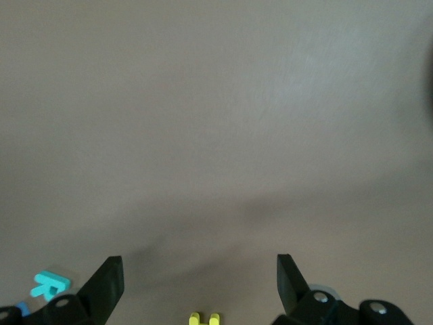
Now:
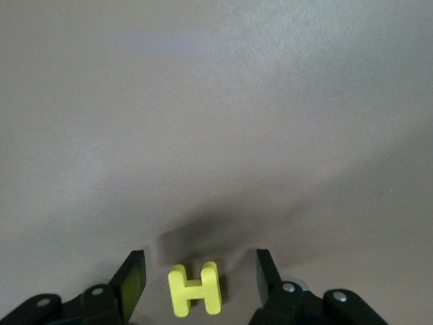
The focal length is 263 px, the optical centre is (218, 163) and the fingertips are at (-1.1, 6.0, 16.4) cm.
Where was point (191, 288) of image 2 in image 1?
out of view
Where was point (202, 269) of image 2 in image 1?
[210, 319]
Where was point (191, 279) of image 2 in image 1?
[202, 322]
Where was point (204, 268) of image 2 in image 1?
[211, 318]
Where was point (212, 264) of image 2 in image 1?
[217, 315]
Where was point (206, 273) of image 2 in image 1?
[212, 321]
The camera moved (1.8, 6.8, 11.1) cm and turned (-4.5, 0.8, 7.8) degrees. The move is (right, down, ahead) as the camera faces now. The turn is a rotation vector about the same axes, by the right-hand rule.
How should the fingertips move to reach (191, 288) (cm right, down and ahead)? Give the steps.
Match in image 1: out of view, so can't triangulate
Estimated depth ≈ 15.2 cm
Right of the camera = (x − centre x) × depth / focal length = (191 − 218) × 15.2 / 263 = -1.6 cm
Down from the camera = (y − centre y) × depth / focal length = (288 − 163) × 15.2 / 263 = 7.2 cm
Offset = (right, down, depth) − fingertips = (-1.6, 7.2, 15.2) − (-1.1, 6.0, 16.4) = (-0.5, 1.2, -1.2) cm
Between the fingers? maybe
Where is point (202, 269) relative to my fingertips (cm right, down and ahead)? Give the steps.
Match in image 1: (210, 319)
Lens distortion: small
With the camera's turn undone = (210, 319) rotated by (4.5, -0.8, -7.8) degrees = (226, 292)
Parallax in x = 226 − 202 = 24 px
Pixels from centre = 226 − 218 = 8 px
Depth = (focal length × move right − pixels from centre × move ahead) / parallax = (263 × 1.8 − 8 × 11.1) / 24 = (473.4 − 88.8) / 24 = 384.6 / 24 = 16.0 cm
Right of the camera = (x − centre x) × depth / focal length = (202 − 218) × 16.0 / 263 = -1.0 cm
Down from the camera = (y − centre y) × depth / focal length = (269 − 163) × 16.0 / 263 = 6.4 cm
Offset = (right, down, depth) − fingertips = (-1.0, 6.4, 16.0) − (-1.1, 6.0, 16.4) = (0.1, 0.4, -0.4) cm
Between the fingers? yes
